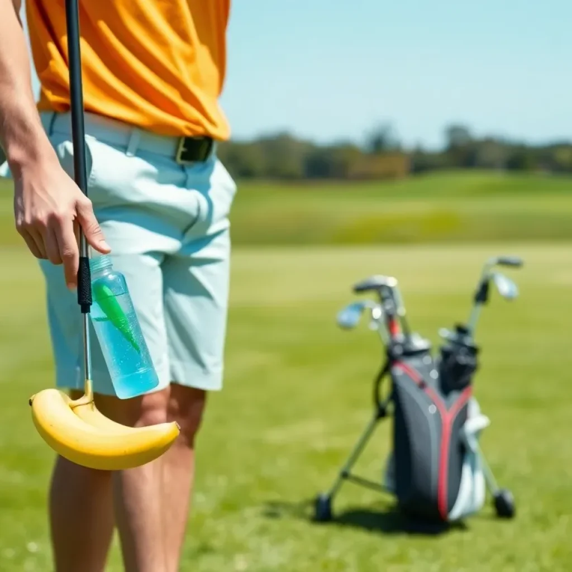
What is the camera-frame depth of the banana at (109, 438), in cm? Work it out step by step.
Opposite edges: (29, 400), (172, 444)
Real size parallel to the image plane ≈ 23.7 cm
Size in pixels = √((172 − 29)² + (444 − 400)²) = 150 px
Focal length ≈ 1850 px
Distance from the camera = focal length × real size ÷ size in pixels = 1850 × 23.7 ÷ 150 = 292.3 cm
